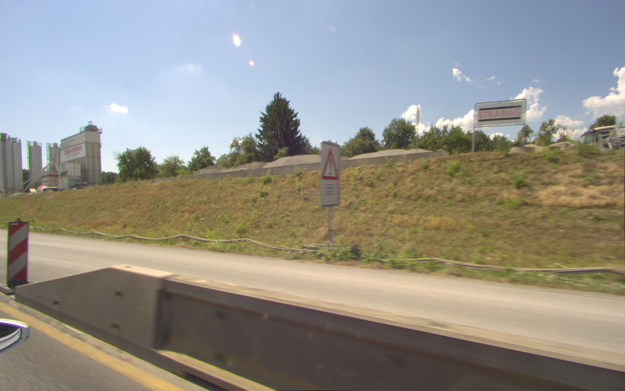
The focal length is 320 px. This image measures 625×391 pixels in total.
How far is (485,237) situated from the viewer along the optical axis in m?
10.2

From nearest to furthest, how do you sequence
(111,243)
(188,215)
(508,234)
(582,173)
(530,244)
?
(530,244) → (508,234) → (582,173) → (111,243) → (188,215)

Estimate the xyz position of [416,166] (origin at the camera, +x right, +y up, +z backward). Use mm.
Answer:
(4993, 1583, -15339)

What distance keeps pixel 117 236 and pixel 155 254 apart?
24.7ft

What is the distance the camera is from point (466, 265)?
25.1 feet

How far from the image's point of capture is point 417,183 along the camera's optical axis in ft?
47.0

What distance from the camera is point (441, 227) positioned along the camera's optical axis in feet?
36.9

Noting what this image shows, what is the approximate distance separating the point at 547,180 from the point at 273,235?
11.0 m

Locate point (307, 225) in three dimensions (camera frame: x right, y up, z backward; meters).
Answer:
(-0.23, -1.02, -14.00)

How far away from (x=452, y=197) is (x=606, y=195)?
4.63m

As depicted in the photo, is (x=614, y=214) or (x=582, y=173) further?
(x=582, y=173)

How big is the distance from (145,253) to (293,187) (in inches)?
355

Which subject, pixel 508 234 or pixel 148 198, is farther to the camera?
pixel 148 198

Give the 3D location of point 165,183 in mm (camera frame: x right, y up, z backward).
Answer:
(-11619, 1351, -25169)

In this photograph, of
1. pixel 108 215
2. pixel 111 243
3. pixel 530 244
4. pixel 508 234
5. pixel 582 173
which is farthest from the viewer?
pixel 108 215

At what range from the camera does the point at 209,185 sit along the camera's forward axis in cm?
2212

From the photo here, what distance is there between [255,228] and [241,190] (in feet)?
17.9

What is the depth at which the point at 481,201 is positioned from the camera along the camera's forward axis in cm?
1191

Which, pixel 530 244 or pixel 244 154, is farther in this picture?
pixel 244 154

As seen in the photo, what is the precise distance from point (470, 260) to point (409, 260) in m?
2.25

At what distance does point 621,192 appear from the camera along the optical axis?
1034cm

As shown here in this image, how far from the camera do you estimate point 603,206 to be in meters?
10.0

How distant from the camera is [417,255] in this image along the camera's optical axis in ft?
32.8
